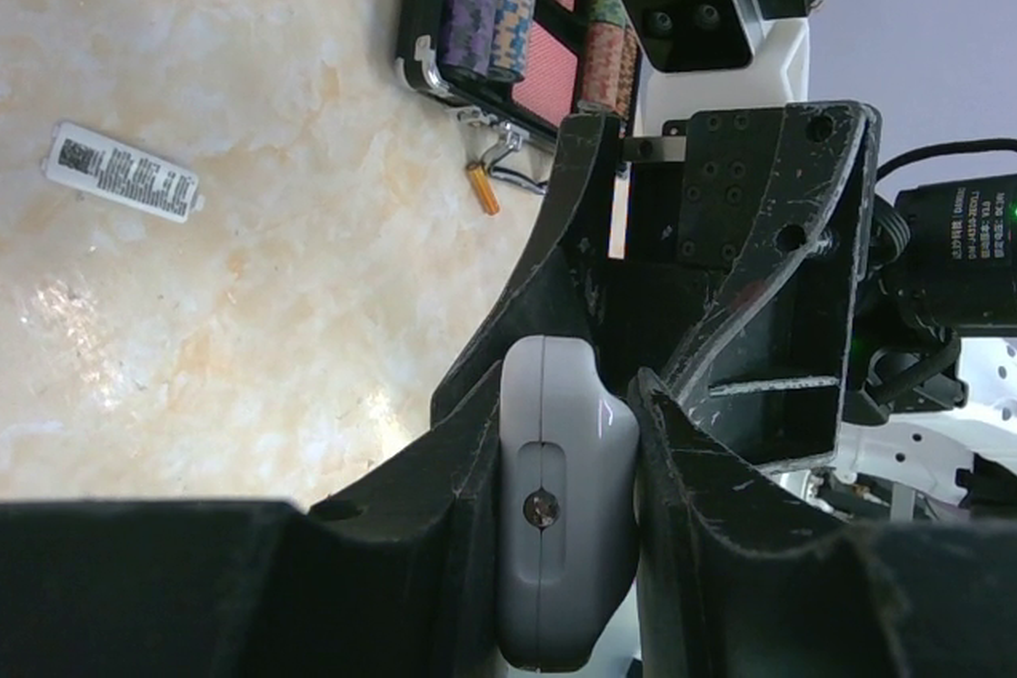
Operator: How far should the jaws open to grab the small labelled tag at column 93, row 165?
Robot: Approx. 2.3 centimetres
